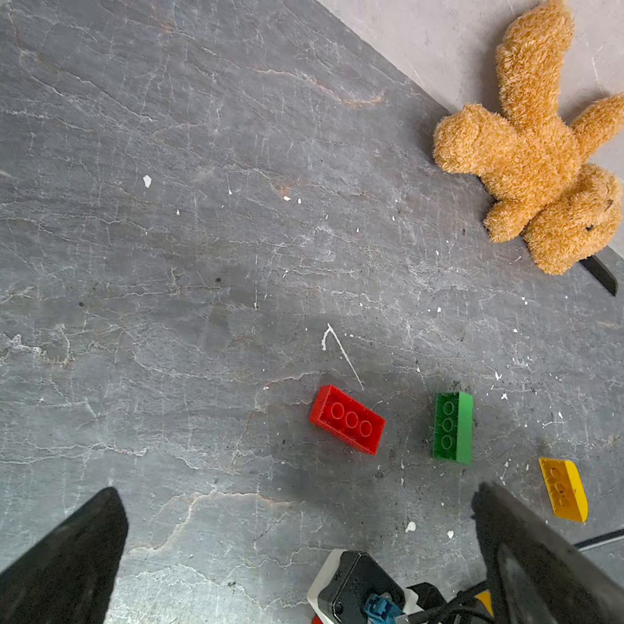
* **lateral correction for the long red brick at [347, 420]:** right
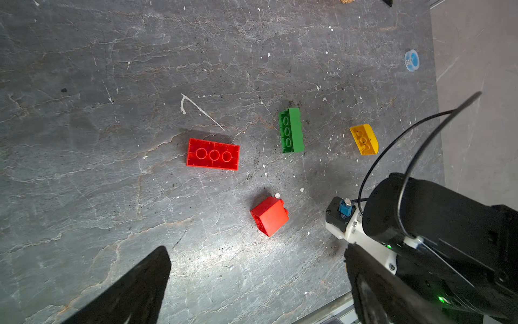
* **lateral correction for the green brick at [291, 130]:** right
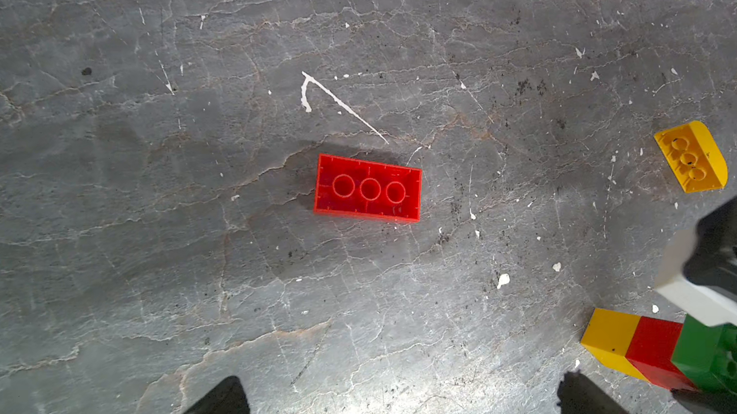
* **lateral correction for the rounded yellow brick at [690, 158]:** right
